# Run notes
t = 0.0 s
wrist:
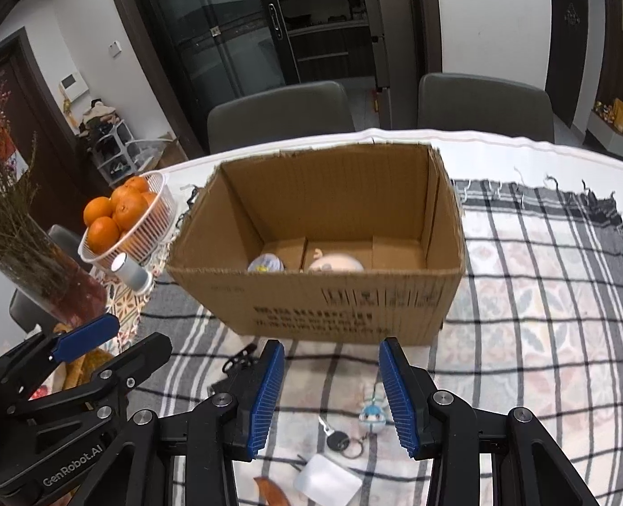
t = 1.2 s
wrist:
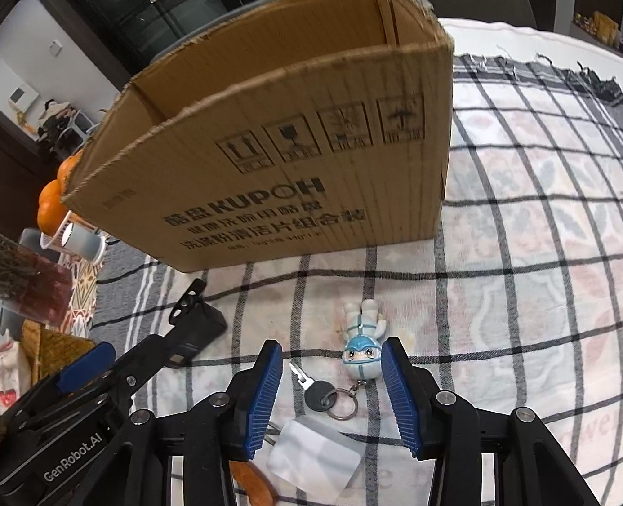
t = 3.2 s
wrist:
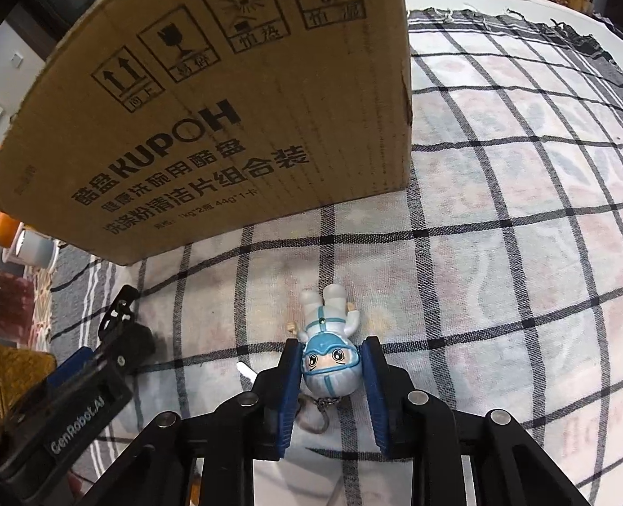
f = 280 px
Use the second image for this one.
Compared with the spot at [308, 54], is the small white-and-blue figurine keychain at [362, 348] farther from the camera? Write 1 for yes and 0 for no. 0
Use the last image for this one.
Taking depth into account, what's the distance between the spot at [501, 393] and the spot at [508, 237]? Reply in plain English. The Euclidean distance from the spot at [501, 393] to the spot at [508, 237] measures 3.3 inches.
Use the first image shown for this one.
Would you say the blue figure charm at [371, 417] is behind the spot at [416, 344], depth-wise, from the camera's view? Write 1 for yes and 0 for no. 0
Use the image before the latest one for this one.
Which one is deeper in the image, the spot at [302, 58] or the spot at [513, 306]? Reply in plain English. Measured from the camera, the farther of the spot at [513, 306] and the spot at [302, 58] is the spot at [302, 58].
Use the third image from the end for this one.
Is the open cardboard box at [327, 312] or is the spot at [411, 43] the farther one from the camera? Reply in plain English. When the open cardboard box at [327, 312] and the spot at [411, 43] are compared by camera distance, the farther is the spot at [411, 43].
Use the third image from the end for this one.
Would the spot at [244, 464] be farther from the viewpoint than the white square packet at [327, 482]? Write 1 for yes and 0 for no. 1
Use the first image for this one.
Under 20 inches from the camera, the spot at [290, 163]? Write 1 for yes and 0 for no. 1
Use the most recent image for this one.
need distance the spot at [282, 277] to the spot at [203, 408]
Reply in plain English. A string stretched from the spot at [282, 277] to the spot at [203, 408] would measure 3.8 inches.
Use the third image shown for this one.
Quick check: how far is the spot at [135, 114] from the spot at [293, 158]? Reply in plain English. Going straight from the spot at [135, 114] to the spot at [293, 158] covers 2.7 inches.
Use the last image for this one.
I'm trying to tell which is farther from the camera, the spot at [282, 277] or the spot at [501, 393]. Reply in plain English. Ranking the spot at [282, 277] and the spot at [501, 393] by depth, the farther comes out as the spot at [282, 277].
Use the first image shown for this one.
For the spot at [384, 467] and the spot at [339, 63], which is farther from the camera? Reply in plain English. Measured from the camera, the farther of the spot at [384, 467] and the spot at [339, 63] is the spot at [339, 63].
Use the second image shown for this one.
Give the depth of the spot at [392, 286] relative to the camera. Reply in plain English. The camera sees the spot at [392, 286] at a depth of 7.4 inches.
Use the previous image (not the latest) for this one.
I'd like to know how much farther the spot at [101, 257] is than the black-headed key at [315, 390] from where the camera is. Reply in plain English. The distance from the camera to the spot at [101, 257] exceeds that to the black-headed key at [315, 390] by 6.7 inches.
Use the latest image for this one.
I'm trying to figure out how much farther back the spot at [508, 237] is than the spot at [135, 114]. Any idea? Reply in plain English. The offset in depth of the spot at [508, 237] relative to the spot at [135, 114] is 2.0 inches.
